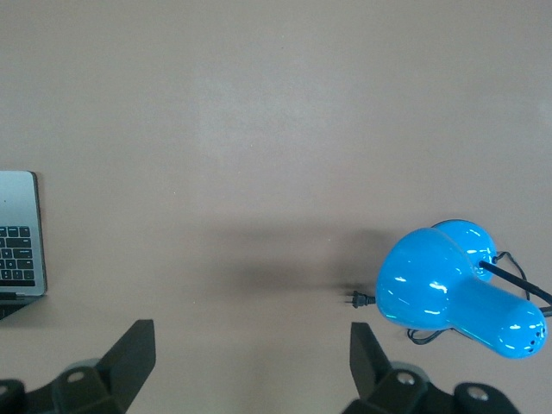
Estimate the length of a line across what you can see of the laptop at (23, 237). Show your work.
True size ≈ 22.3 cm
Endpoints: (23, 171), (23, 306)
Size in the image = 306 - 171 = 135 px
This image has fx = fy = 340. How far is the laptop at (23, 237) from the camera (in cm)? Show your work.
Depth = focal length * true size / size in the image = 340 * 22.3 / 135 = 56.2 cm
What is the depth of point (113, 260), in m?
0.563
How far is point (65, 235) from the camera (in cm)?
55.6
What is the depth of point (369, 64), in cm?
51.8
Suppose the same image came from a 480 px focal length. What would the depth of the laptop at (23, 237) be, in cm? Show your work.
Depth = focal length * true size / size in the image = 480 * 22.3 / 135 = 79.3 cm
